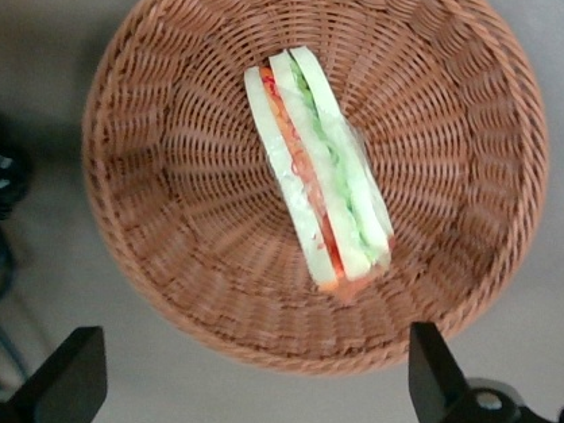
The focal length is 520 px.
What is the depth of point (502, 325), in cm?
41.2
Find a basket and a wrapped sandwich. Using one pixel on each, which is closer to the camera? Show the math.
Basket: pixel (463, 92), depth ≈ 35.7 cm
Wrapped sandwich: pixel (319, 173), depth ≈ 28.8 cm
Comparison: 28.8 < 35.7
Answer: wrapped sandwich
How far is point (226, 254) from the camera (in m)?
0.394
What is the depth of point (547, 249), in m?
0.394
